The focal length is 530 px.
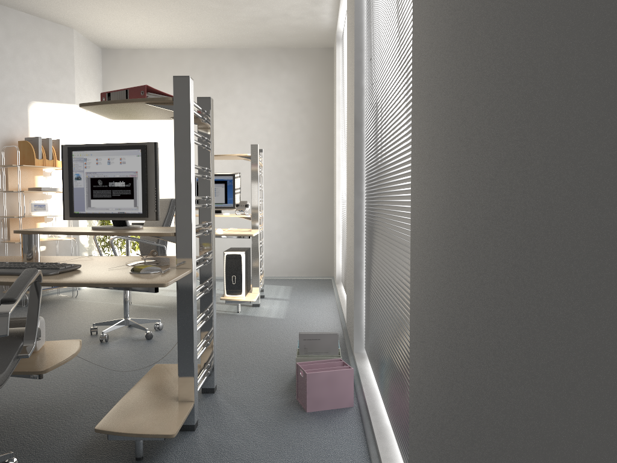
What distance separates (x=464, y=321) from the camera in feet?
2.92

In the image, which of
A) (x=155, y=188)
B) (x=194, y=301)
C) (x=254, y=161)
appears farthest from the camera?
(x=254, y=161)

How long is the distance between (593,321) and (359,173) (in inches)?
115

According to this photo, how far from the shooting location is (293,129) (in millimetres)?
6931

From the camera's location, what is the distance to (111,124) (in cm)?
695

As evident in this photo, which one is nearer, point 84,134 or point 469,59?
point 469,59

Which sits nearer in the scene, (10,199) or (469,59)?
(469,59)

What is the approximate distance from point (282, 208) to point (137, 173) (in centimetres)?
445

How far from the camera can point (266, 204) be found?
22.9 ft

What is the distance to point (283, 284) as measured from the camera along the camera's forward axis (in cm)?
659

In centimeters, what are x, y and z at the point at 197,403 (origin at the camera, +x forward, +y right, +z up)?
(243, -51, -78)

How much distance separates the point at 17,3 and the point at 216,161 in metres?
2.72

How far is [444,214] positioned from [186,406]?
1.71 metres

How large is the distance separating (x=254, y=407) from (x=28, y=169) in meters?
4.23

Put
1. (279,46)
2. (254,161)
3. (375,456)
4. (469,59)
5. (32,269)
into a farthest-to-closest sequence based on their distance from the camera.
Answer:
(279,46) > (254,161) > (375,456) > (32,269) > (469,59)

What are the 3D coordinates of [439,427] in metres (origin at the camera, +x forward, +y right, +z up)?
(1.07, 0.26, -0.39)

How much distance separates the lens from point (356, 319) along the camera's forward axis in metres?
3.43

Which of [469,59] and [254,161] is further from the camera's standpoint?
[254,161]

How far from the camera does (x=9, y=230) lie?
5481mm

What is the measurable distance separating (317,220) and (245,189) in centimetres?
102

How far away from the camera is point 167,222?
4.03m

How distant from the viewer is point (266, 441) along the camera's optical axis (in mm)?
2284

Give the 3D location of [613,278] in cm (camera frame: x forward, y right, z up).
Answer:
(45, 25, -4)
